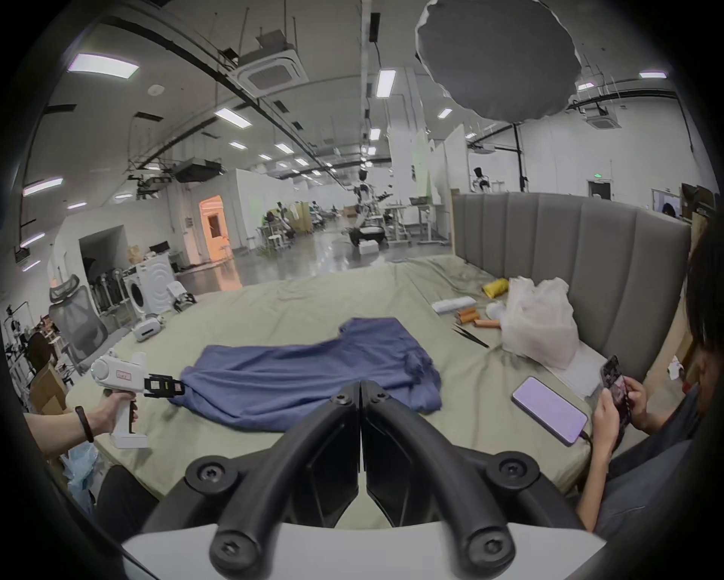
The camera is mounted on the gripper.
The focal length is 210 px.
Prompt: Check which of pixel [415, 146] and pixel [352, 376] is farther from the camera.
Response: Pixel [415, 146].

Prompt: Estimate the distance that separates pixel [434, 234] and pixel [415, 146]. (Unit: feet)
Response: Approximately 6.4ft.

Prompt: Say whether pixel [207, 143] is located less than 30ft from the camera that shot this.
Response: Yes.

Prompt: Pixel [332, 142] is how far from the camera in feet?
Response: Approximately 21.8ft.

